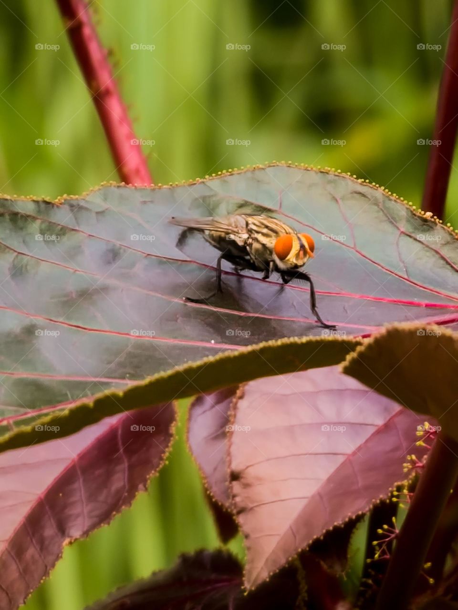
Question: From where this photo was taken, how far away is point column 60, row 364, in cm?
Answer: That's 6.1cm.

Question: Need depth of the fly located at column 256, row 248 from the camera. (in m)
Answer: Depth: 0.077m.

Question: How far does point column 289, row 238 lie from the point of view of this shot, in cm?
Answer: 7.4cm or so.

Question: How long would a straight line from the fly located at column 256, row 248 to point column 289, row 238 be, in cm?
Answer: Roughly 0.4cm in a straight line.

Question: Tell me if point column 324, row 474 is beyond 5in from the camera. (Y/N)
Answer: N

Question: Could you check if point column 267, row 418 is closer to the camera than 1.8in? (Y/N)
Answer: N

